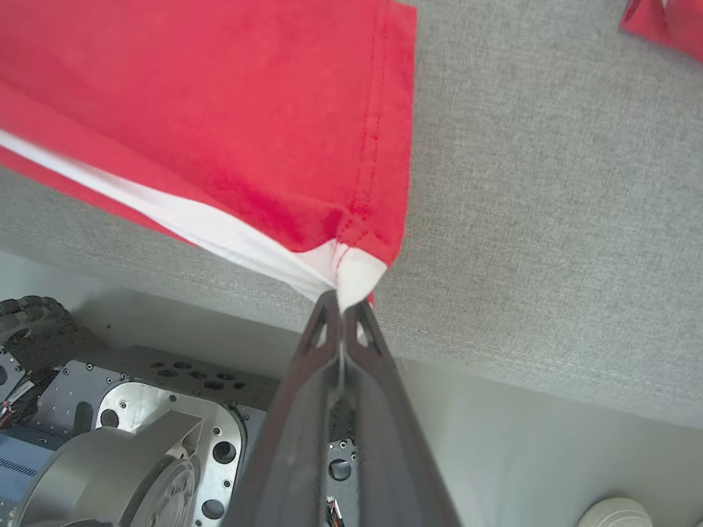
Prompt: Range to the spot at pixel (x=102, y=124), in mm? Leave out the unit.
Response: 180

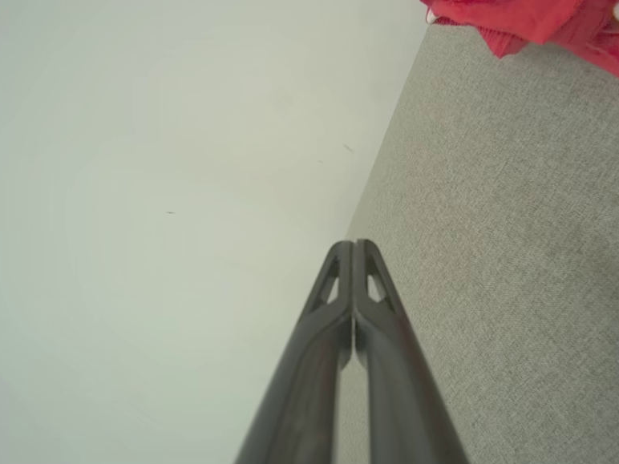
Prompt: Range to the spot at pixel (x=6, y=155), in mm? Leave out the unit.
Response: 497

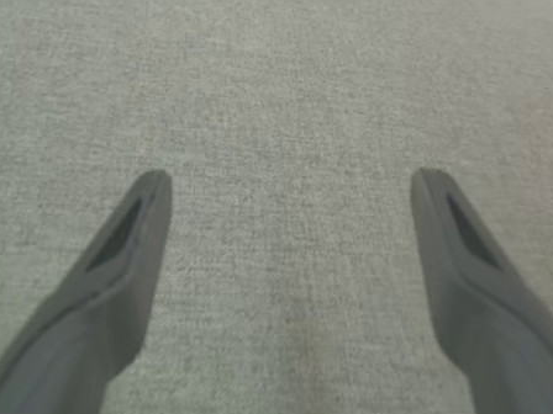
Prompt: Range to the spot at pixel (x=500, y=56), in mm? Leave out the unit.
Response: 261

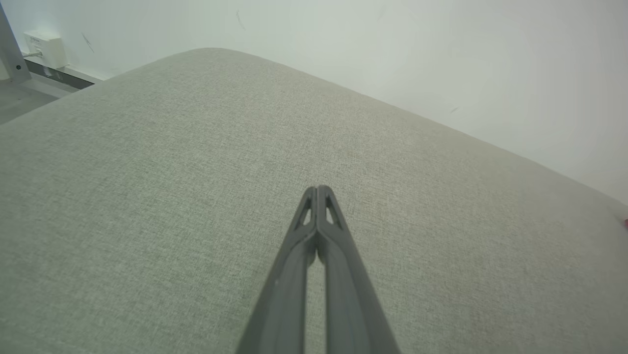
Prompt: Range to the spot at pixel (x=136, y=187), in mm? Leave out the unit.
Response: 179

